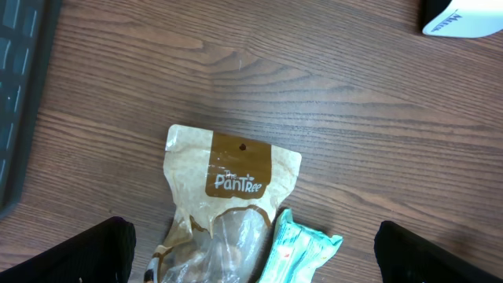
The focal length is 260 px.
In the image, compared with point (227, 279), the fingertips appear higher.
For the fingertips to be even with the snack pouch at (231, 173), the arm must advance 14.2 centimetres.
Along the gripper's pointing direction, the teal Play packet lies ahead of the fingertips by 12.8 centimetres.
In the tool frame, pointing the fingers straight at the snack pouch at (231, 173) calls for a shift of 2.0 centimetres left and 6.6 centimetres down.
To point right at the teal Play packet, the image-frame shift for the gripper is down.
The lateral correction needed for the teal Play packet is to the right.
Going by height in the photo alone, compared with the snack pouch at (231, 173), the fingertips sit lower.
